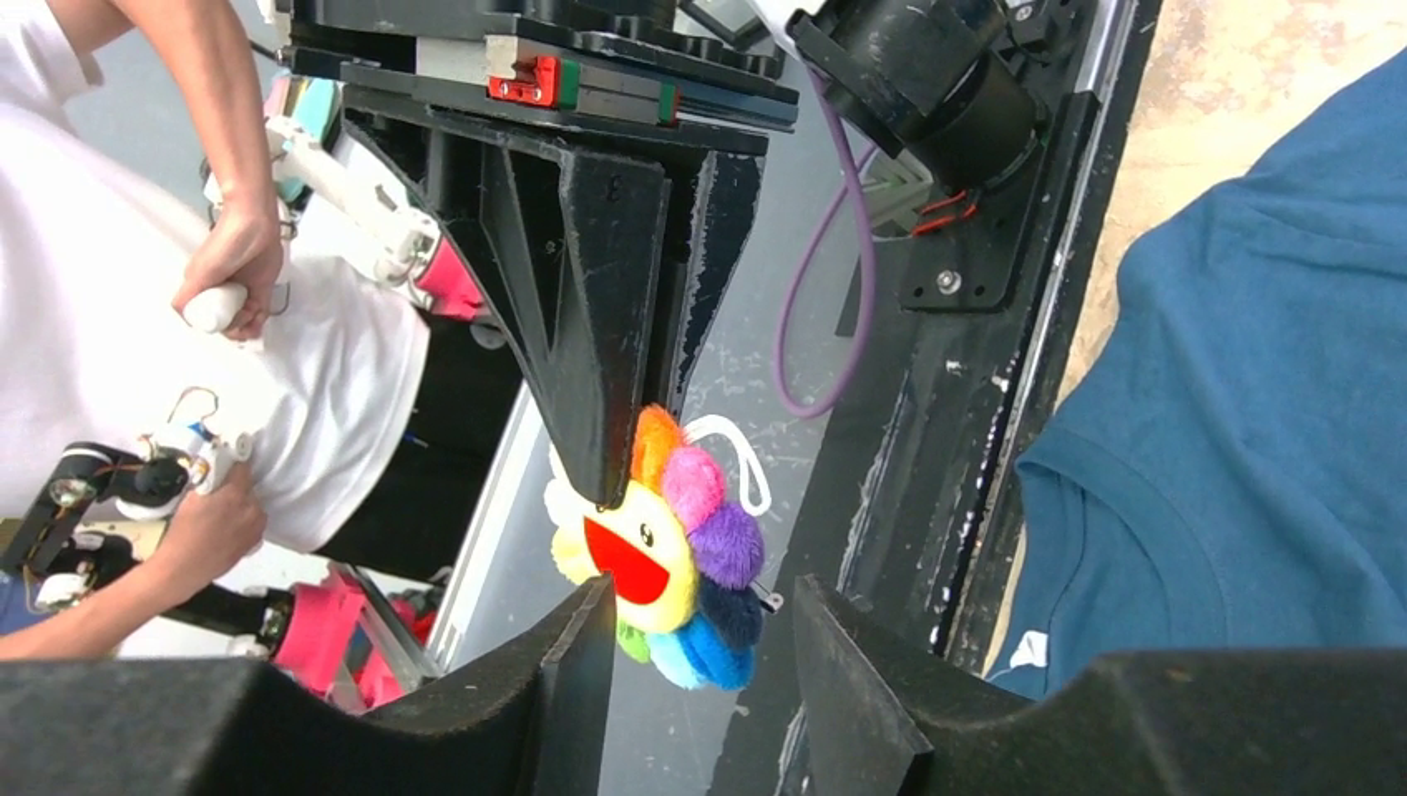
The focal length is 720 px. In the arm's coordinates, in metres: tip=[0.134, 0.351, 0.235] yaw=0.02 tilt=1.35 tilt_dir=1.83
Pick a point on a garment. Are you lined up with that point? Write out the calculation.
Garment: at (1213, 465)
Going straight down, the gripper lands at: (731, 591)
Error right in the picture ≈ 0.057 m
Error up in the picture ≈ 0.075 m
Picture right, in the arm's axes = (cos(yaw), sin(yaw)) = (cos(0.02), sin(0.02)) = (1.000, 0.020)
Picture up, in the arm's axes = (-sin(yaw), cos(yaw)) = (-0.020, 1.000)
Move = error right × picture right + error up × picture up = 0.057 × (1.000, 0.020) + 0.075 × (-0.020, 1.000) = (0.056, 0.076) m
New position = tip + move = (0.134, 0.351) + (0.056, 0.076) = (0.190, 0.427) m
Distance to move = √(0.056² + 0.076²) = 0.094 m
Lined up (within 0.02 m)? 0.094 ≥ 0.02, so no
